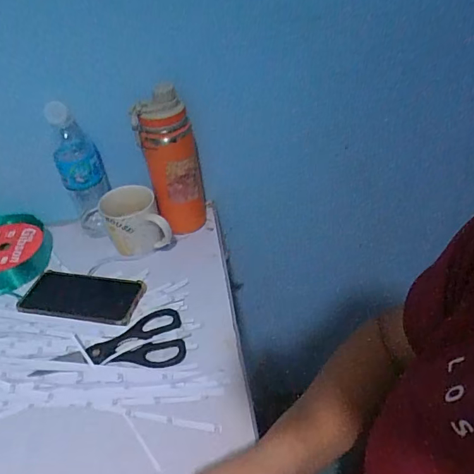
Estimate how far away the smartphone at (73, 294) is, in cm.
62.3
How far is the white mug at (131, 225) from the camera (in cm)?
67.9
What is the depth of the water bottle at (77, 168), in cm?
68.4
